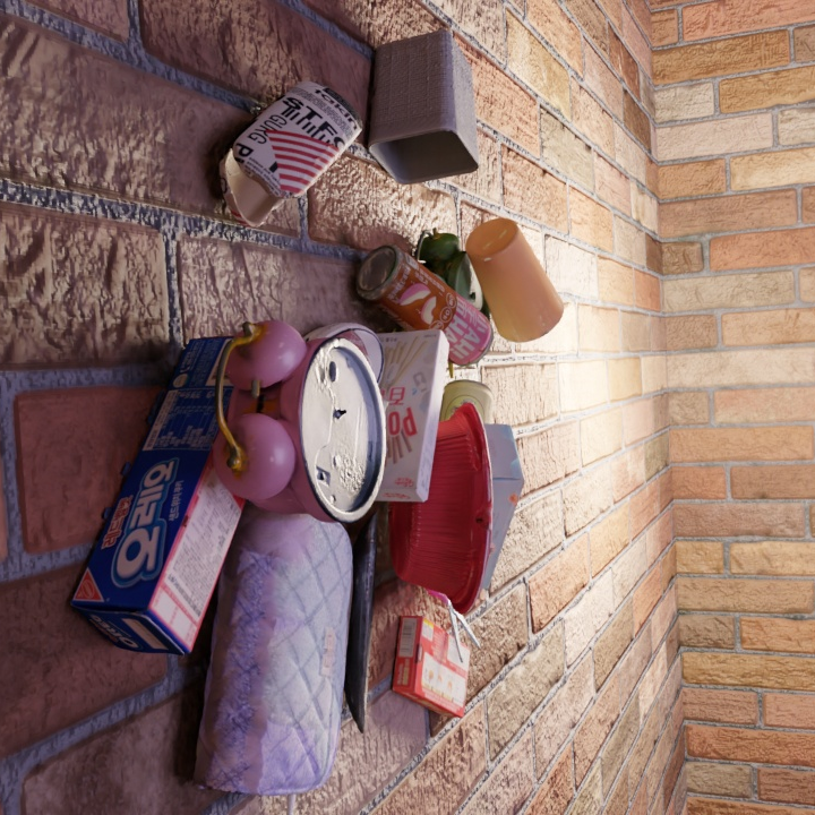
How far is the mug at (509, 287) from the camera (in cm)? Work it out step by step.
Edges: (483, 222), (540, 337)
Physical size: about 13.5 cm
Apparent size = sqrt((540 - 483)^2 + (337 - 222)^2) = 128 px
Focal length: about 1040 px
Distance = focal length * physical size / apparent size = 1040 * 13.5 / 128 = 109.7 cm
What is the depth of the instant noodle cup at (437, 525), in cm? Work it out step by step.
Edges: (465, 403), (463, 614)
Physical size: about 19.2 cm
Apparent size = sqrt((465 - 463)^2 + (614 - 403)^2) = 211 px
Distance = focal length * physical size / apparent size = 1040 * 19.2 / 211 = 94.6 cm
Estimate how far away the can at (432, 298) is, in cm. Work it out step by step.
Edges: (363, 259), (488, 349)
Physical size: about 14.5 cm
Apparent size = sqrt((488 - 363)^2 + (349 - 259)^2) = 154 px
Distance = focal length * physical size / apparent size = 1040 * 14.5 / 154 = 97.9 cm
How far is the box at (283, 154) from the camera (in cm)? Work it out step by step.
Edges: (344, 98), (229, 213)
Physical size: about 12.2 cm
Apparent size = sqrt((344 - 229)^2 + (213 - 98)^2) = 163 px
Distance = focal length * physical size / apparent size = 1040 * 12.2 / 163 = 77.8 cm
